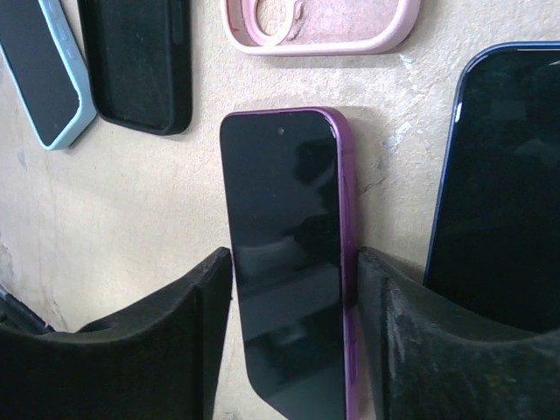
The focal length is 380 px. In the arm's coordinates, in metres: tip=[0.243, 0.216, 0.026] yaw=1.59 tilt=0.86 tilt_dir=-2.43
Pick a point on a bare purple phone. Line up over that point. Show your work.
Bare purple phone: at (288, 218)
Going straight down, the gripper lands at: (301, 251)
Offset right in the image: about -0.006 m
Offset up in the image: about 0.013 m
Image right, in the arm's axes = (cos(yaw), sin(yaw)) = (cos(1.59), sin(1.59)) = (-0.019, 1.000)
Image up, in the arm's axes = (-sin(yaw), cos(yaw)) = (-1.000, -0.019)
Move = offset right * image right + offset up * image up = -0.006 * (-0.019, 1.000) + 0.013 * (-1.000, -0.019) = (-0.013, -0.006) m
New position = tip + move = (0.243, 0.216) + (-0.013, -0.006) = (0.230, 0.210) m
Distance to move = sqrt((-0.013)^2 + (-0.006)^2) = 0.014 m
Already lined up (within 0.02 m)? 0.014 < 0.02, so yes
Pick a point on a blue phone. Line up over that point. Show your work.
Blue phone: at (551, 175)
Going straight down, the gripper lands at: (301, 251)
Offset right in the image: about 0.080 m
Offset up in the image: about 0.038 m
Image right, in the arm's axes = (cos(yaw), sin(yaw)) = (cos(1.59), sin(1.59)) = (-0.019, 1.000)
Image up, in the arm's axes = (-sin(yaw), cos(yaw)) = (-1.000, -0.019)
Move = offset right * image right + offset up * image up = 0.080 * (-0.019, 1.000) + 0.038 * (-1.000, -0.019) = (-0.040, 0.079) m
New position = tip + move = (0.243, 0.216) + (-0.040, 0.079) = (0.203, 0.295) m
Distance to move = sqrt((-0.040)^2 + 0.079^2) = 0.089 m
Already lined up (within 0.02 m)? 0.089 >= 0.02, so no
